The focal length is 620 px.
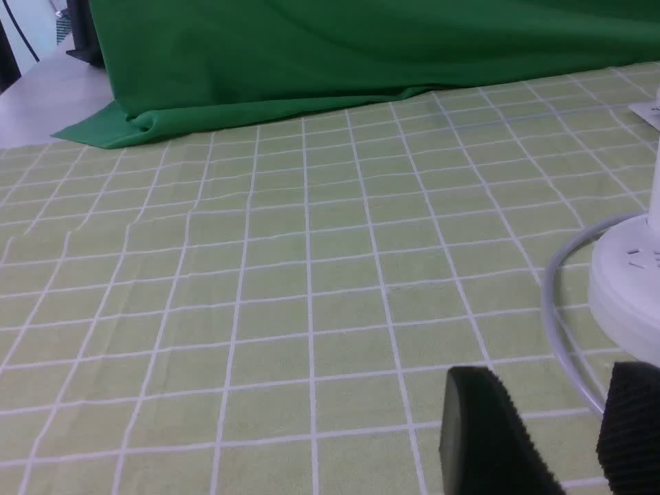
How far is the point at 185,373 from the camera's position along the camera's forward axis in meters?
0.386

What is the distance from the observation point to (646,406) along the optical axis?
0.347 feet

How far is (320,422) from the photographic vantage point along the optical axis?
33.9 centimetres

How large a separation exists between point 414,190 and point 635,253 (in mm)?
209

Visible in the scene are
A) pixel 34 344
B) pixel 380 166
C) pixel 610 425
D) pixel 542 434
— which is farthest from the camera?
pixel 380 166

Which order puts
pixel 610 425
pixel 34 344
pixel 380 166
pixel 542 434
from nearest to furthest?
1. pixel 610 425
2. pixel 542 434
3. pixel 34 344
4. pixel 380 166

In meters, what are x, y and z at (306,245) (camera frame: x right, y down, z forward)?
(-0.018, -0.002, 0.494)

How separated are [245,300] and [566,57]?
0.488 metres

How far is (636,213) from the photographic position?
1.494 feet

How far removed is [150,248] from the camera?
20.70 inches

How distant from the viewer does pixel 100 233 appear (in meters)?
0.561

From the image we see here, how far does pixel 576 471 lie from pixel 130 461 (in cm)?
22.7

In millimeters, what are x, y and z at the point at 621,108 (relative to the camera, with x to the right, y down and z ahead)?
(282, -134, 613)

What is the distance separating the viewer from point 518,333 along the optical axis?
37.6 cm

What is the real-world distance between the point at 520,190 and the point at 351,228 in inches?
5.59

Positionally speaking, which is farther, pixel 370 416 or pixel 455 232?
pixel 455 232

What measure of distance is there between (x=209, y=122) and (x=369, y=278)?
377mm

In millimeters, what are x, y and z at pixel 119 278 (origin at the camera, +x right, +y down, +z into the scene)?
(-168, 24, 492)

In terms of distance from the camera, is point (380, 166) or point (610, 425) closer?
point (610, 425)

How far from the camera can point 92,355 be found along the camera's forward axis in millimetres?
414

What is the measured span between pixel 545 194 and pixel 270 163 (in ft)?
0.897

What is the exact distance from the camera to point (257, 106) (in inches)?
28.82

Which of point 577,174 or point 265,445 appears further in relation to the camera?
point 577,174
